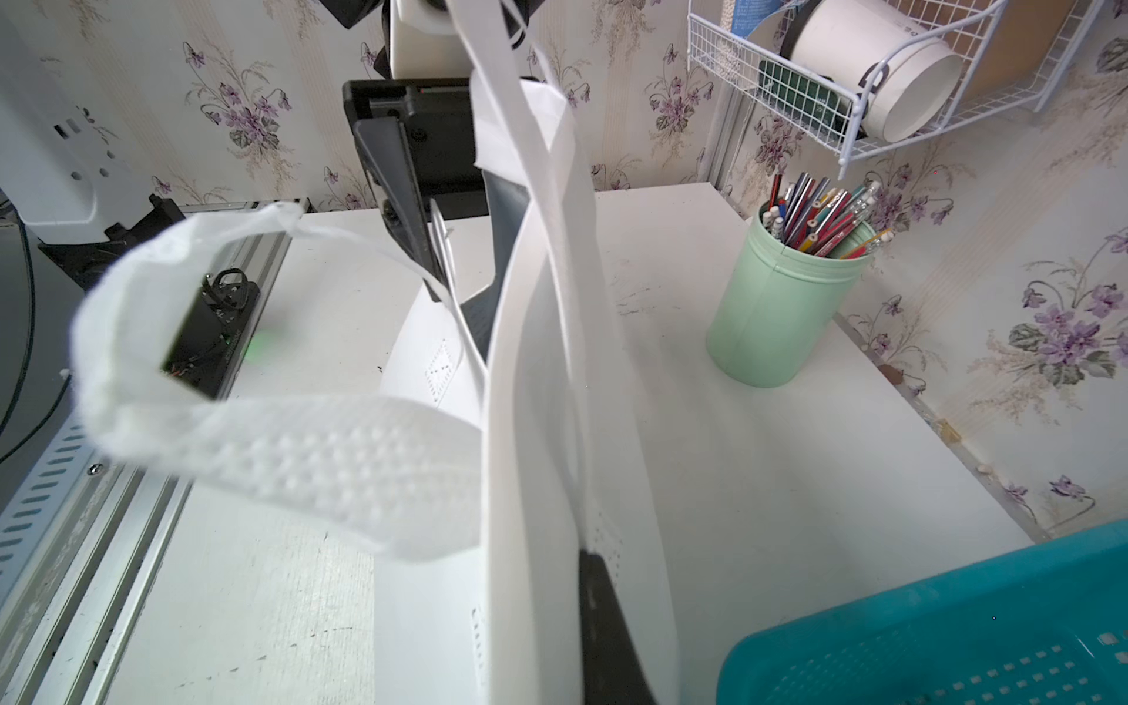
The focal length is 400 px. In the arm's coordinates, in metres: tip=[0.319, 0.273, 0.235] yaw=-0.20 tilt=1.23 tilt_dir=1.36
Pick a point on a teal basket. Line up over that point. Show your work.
Teal basket: at (1008, 630)
Spot straight below the gripper: (551, 690)
Error right in the picture ≈ 0.311 m
Error up in the picture ≈ 0.031 m
Picture right, in the arm's axes = (cos(yaw), sin(yaw)) = (cos(-0.20), sin(-0.20)) = (0.980, -0.199)
Picture up, in the arm's axes = (-sin(yaw), cos(yaw)) = (0.199, 0.980)
Move = error right × picture right + error up × picture up = 0.311 × (0.980, -0.199) + 0.031 × (0.199, 0.980) = (0.311, -0.032) m
Goal = tip + move = (0.319, 0.273) + (0.311, -0.032) = (0.630, 0.241) m
Length of the move = √(0.311² + (-0.032)²) = 0.313 m
Lined up before the move (within 0.02 m)? 0.313 ≥ 0.02, so no
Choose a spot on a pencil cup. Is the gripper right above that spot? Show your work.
Pencil cup: at (789, 287)
Spot straight below the gripper: (551, 690)
Error right in the picture ≈ 0.196 m
Error up in the picture ≈ 0.251 m
Picture right, in the arm's axes = (cos(yaw), sin(yaw)) = (cos(-0.20), sin(-0.20)) = (0.980, -0.199)
Picture up, in the arm's axes = (-sin(yaw), cos(yaw)) = (0.199, 0.980)
Move = error right × picture right + error up × picture up = 0.196 × (0.980, -0.199) + 0.251 × (0.199, 0.980) = (0.242, 0.207) m
Goal = tip + move = (0.319, 0.273) + (0.242, 0.207) = (0.561, 0.480) m
Length of the move = √(0.242² + 0.207²) = 0.318 m
Lined up (within 0.02 m)? 0.318 ≥ 0.02, so no
